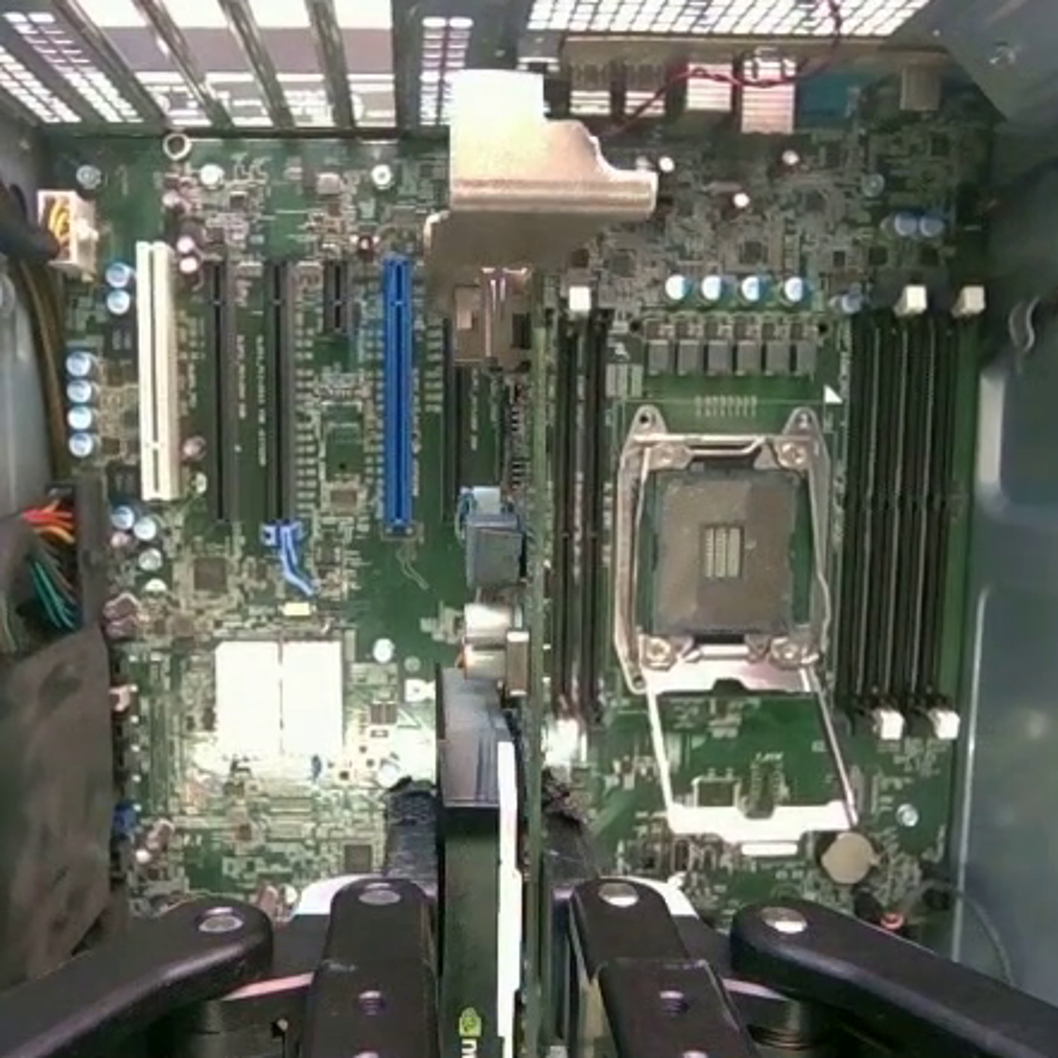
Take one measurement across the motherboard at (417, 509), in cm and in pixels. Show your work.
Physical size ≈ 30.2 cm
Edge pixels: (114, 518), (965, 494)
Size in pixels = √((965 − 114)² + (518 − 494)²) = 851 px
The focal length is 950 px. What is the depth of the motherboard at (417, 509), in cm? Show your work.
Distance = focal length × physical size / size in pixels = 950 × 30.2 / 851 = 33.7 cm
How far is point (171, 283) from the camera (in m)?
0.318
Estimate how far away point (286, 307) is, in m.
0.317
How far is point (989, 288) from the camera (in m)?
0.326
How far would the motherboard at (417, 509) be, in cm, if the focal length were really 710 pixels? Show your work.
Distance = focal length × physical size / size in pixels = 710 × 30.2 / 851 = 25.2 cm
